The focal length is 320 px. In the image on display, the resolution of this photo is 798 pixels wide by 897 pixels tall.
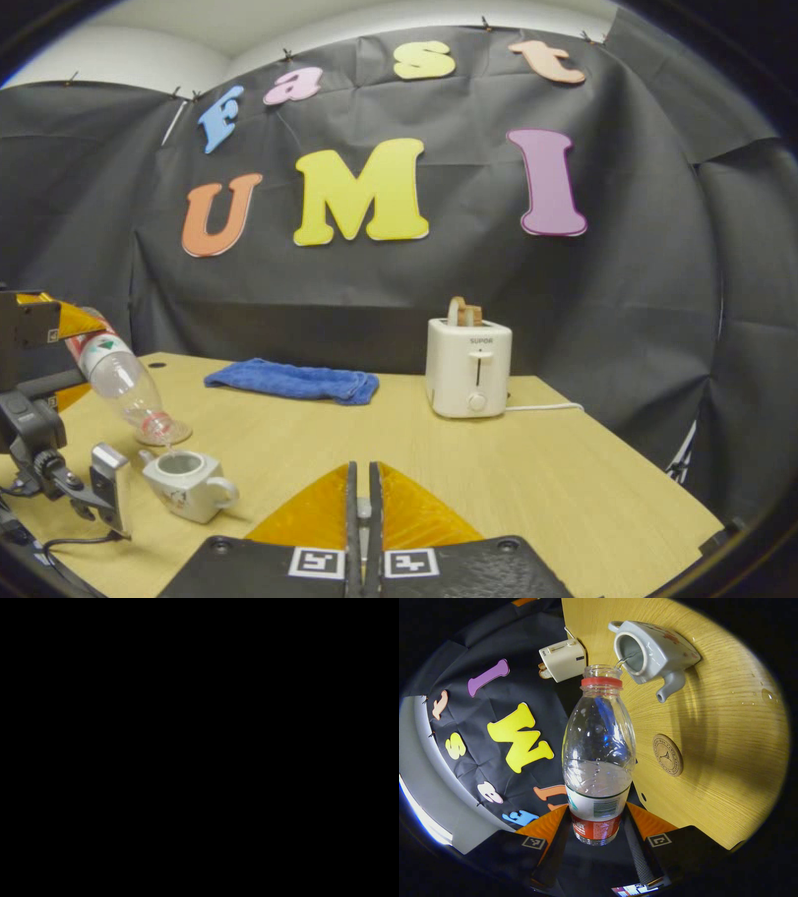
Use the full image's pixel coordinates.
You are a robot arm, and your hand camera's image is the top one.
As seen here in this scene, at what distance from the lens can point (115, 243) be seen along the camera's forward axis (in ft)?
2.696

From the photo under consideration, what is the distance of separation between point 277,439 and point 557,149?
2.773 ft

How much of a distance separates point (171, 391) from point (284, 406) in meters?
0.262

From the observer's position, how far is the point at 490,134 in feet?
2.140

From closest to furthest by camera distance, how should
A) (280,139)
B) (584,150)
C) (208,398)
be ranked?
(208,398) < (584,150) < (280,139)

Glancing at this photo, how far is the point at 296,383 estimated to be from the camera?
0.587 m

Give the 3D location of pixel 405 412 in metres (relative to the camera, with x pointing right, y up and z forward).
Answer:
(0.013, -0.216, 0.497)

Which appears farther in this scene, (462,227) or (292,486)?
(462,227)

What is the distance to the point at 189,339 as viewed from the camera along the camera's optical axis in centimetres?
86.7

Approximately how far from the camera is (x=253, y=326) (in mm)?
804

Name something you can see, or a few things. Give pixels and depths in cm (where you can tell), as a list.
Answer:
- table (571, 475): 26.0 cm
- blue cloth (296, 379): 60.1 cm
- black clamp stand (73, 475)
- white toaster (468, 367): 45.8 cm
- teapot (187, 483): 15.8 cm

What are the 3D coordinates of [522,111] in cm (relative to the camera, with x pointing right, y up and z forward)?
(33.3, 55.7, 62.3)

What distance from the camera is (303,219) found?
799 millimetres

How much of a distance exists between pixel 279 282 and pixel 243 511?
2.242 feet

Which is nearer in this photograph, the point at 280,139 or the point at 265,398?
the point at 265,398

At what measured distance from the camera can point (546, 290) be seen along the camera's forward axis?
2.058ft

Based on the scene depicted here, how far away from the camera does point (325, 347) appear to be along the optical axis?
0.759 metres

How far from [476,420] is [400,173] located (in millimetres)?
639
